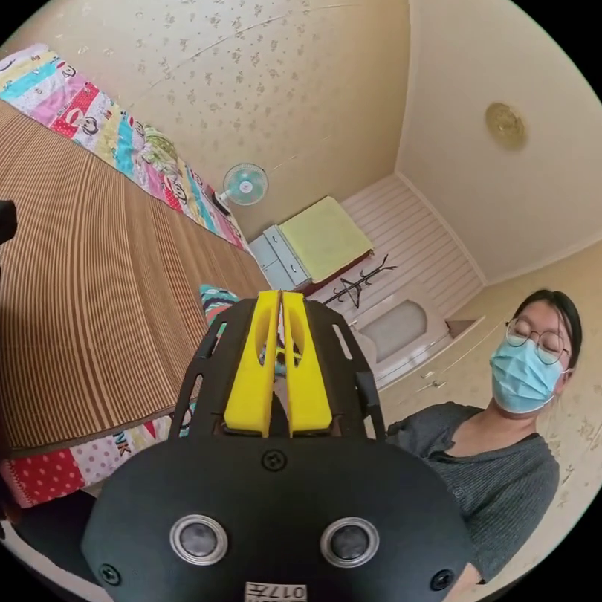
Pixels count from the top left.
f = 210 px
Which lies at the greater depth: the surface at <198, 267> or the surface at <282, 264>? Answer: The surface at <282, 264>.
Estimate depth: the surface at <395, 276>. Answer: 3.09 metres.
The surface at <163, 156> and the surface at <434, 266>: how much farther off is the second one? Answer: 2.00 metres.
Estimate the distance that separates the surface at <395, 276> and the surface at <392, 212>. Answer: 1.14 metres.
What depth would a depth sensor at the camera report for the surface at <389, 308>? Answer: 3.08 metres.
